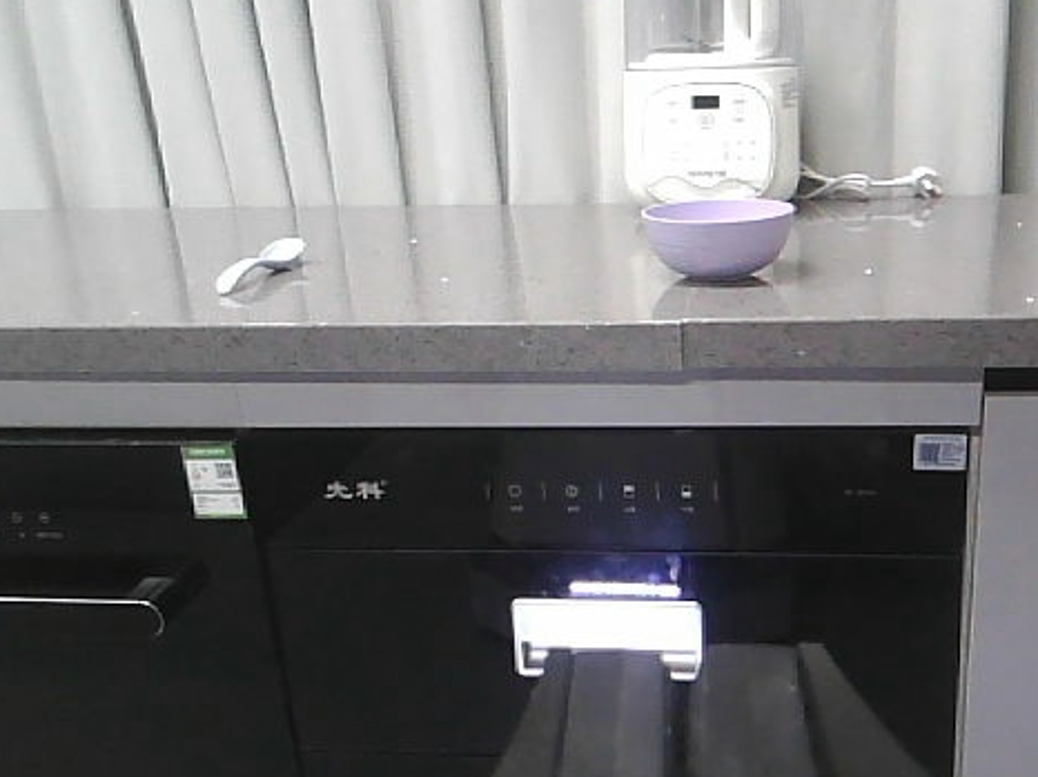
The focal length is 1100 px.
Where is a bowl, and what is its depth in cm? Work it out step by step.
Position in the image: (722, 239)
Edge pixels: (649, 240), (787, 240)
Size in pixels = 787 - 649 = 138 px
Physical size ≈ 11.8 cm
Distance from the camera = focal length * physical size / size in pixels = 1100 * 11.8 / 138 = 94.1 cm
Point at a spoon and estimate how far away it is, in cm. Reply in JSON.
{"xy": [284, 252], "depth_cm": 108.0}
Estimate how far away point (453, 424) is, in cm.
89.6
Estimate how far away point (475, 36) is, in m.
1.42
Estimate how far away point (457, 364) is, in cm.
86.3
